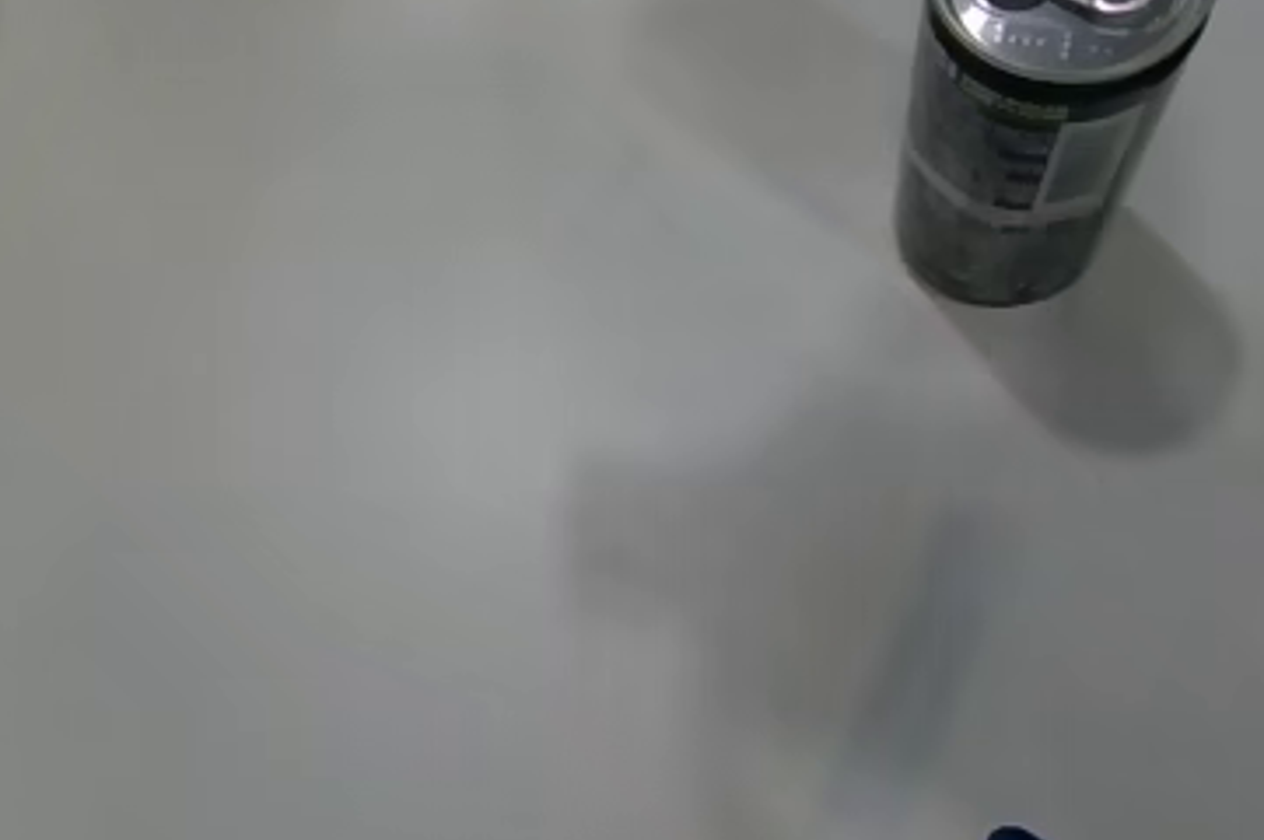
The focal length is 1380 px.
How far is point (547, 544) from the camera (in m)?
0.352
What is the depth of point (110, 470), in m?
0.384
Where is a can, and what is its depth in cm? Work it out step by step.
Pixel: (1048, 33)
Edges: (923, 17), (1150, 128)
Span in pixels = √((1150 − 923)² + (128 − 17)²) = 253 px
Actual span ≈ 5.1 cm
Distance = focal length × actual span ÷ span in pixels = 1380 × 5.1 ÷ 253 = 27.8 cm
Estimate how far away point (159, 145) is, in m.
0.414
